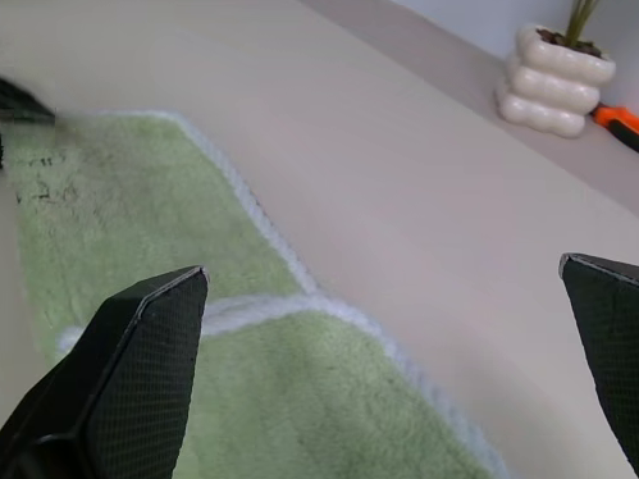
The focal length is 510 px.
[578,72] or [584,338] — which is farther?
[578,72]

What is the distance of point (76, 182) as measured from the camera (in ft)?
0.905

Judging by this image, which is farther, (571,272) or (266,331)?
(266,331)

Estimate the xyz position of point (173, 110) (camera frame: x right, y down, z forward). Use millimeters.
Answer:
(-104, -92, 365)

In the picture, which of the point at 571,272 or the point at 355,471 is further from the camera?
the point at 355,471

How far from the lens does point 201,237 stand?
0.858ft

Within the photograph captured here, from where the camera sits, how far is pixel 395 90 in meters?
0.497

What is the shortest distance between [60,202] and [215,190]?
0.266 feet

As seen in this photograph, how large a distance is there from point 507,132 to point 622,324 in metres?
0.434

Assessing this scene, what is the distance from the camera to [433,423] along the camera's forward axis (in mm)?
184

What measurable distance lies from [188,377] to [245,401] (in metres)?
0.097

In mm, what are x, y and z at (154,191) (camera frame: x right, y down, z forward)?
(-92, -27, 285)

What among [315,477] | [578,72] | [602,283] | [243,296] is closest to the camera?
[602,283]

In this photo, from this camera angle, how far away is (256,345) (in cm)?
20.3

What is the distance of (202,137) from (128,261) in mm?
134

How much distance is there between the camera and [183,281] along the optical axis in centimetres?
9.1

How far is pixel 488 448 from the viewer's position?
18.1cm

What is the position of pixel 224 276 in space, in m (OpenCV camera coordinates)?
(-0.045, 0.017, 0.241)

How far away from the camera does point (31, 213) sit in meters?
0.251

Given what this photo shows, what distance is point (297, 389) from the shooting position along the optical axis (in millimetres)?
188

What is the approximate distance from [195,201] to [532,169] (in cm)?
28.6

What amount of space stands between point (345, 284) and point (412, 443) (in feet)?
0.317

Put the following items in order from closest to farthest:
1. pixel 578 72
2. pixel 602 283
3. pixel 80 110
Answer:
pixel 602 283, pixel 80 110, pixel 578 72
